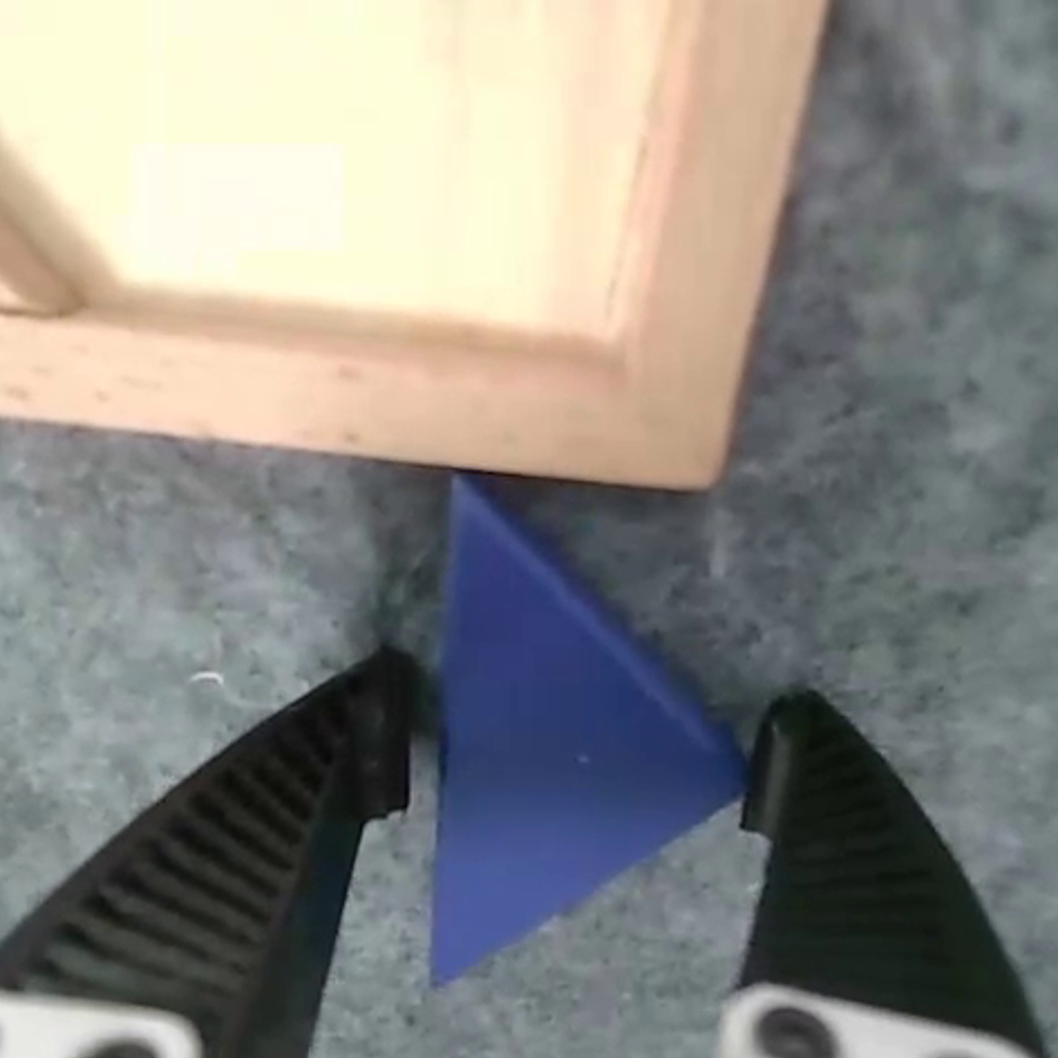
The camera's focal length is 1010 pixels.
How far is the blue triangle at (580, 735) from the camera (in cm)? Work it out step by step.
Physical size ~ 3.5 cm
Edges: (443, 731), (734, 741)
Size in pixels = sqrt((734 - 443)**2 + (741 - 731)**2) = 291 px
Depth = focal length * physical size / size in pixels = 1010 * 3.5 / 291 = 12.1 cm
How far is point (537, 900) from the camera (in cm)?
12.8
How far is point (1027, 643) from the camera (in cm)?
11.7
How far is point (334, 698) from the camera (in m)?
0.113
